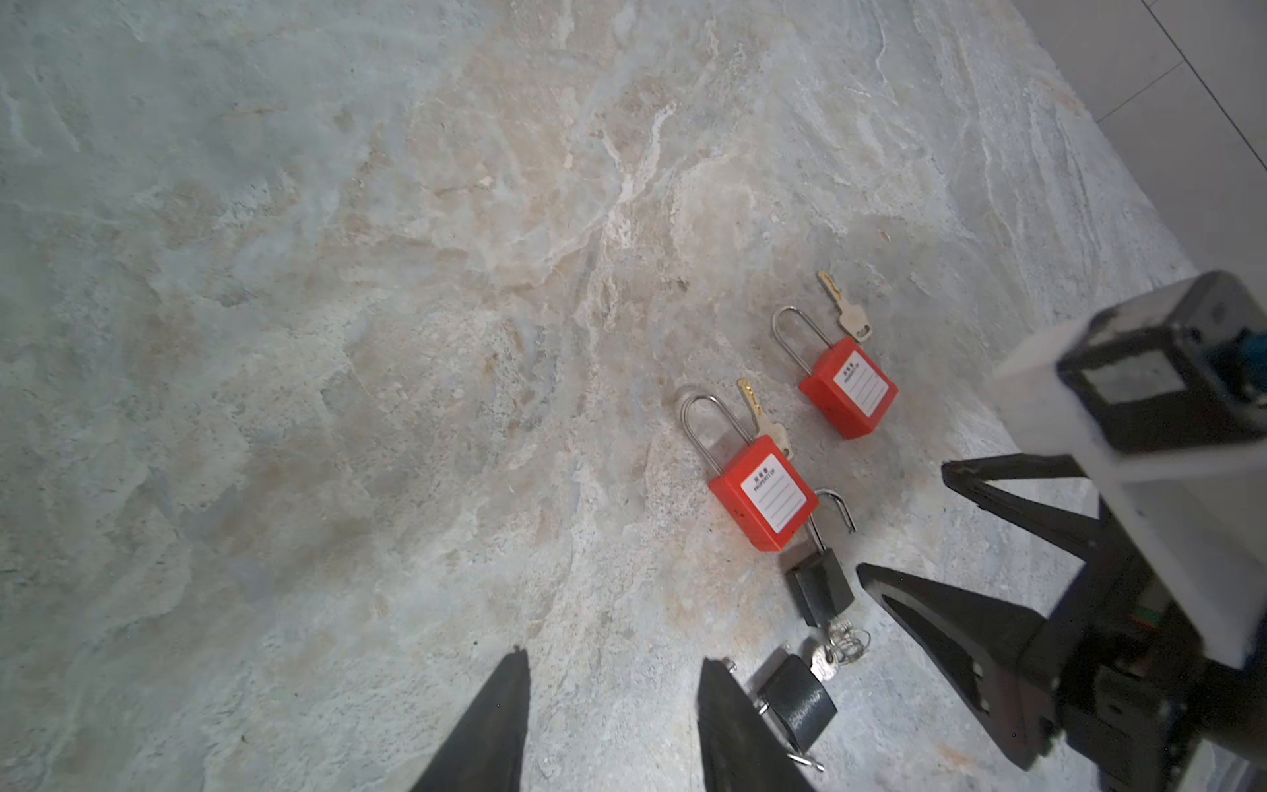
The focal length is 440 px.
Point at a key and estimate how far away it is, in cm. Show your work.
Location: (767, 427)
Endpoints: (743, 397), (791, 458)
Size in the image = √((791 − 743)² + (458 − 397)²) = 78 px
Actual size ≈ 4.4 cm
Depth = focal length × actual size / size in the image = 440 × 4.4 / 78 = 24.8 cm
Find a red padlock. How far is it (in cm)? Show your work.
Location: (759, 485)
Endpoints: (713, 491), (773, 442)
Size in the image = √((773 − 713)² + (491 − 442)²) = 77 px
Actual size ≈ 4.2 cm
Depth = focal length × actual size / size in the image = 440 × 4.2 / 77 = 24.0 cm
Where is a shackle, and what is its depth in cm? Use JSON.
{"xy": [697, 397], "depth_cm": 26.0}
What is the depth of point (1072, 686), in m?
0.140
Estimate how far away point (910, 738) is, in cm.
24.4
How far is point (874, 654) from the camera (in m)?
0.250
